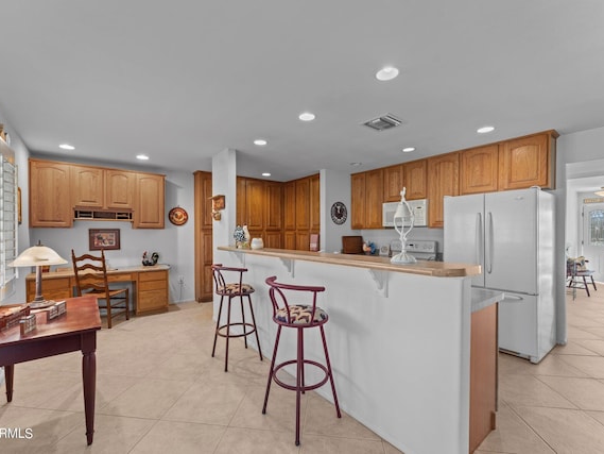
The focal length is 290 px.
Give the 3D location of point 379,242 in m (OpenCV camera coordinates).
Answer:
(1.39, 0.29, 5.33)

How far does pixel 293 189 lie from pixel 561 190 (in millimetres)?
4133

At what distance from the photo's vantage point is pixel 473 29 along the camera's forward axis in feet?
5.17

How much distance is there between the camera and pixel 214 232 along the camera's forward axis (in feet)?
14.0

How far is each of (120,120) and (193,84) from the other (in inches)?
47.1

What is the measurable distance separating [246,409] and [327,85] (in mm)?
2440

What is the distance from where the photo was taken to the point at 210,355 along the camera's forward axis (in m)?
3.04

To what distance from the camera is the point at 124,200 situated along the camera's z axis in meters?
4.47

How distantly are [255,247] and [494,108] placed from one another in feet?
8.68

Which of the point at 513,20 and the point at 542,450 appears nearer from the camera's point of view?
the point at 513,20

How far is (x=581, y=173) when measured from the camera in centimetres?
386

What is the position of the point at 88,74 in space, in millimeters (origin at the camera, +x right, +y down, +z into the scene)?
(-1463, -1040, 1989)

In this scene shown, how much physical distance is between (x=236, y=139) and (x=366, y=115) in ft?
5.07

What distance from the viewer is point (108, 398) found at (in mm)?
2260

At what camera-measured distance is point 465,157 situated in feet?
12.7

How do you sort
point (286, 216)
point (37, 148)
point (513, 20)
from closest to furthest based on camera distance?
point (513, 20) < point (37, 148) < point (286, 216)

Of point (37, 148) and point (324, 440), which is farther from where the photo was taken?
point (37, 148)

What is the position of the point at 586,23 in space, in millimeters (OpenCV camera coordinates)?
(1477, -1054, 1564)

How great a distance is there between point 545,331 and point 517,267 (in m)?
0.73

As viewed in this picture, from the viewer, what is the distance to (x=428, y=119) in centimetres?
286

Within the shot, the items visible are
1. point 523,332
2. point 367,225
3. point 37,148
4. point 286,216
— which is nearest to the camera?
point 523,332

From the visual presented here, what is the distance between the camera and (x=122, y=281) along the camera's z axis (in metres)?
4.33
